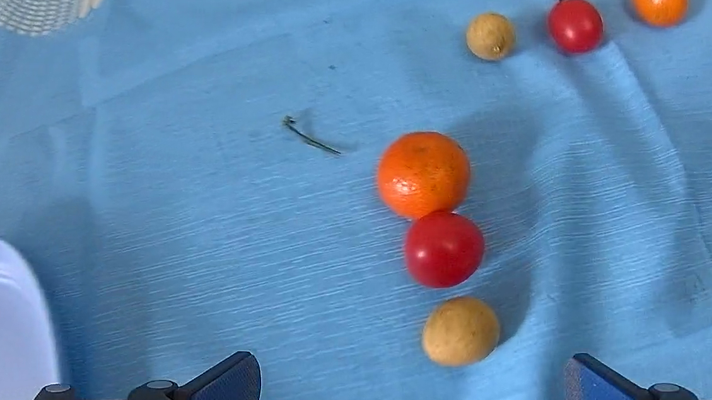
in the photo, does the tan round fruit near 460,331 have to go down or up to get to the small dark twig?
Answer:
Up.
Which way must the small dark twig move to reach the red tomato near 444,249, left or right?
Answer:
Right.
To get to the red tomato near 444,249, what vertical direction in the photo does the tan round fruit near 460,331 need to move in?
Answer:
Up.
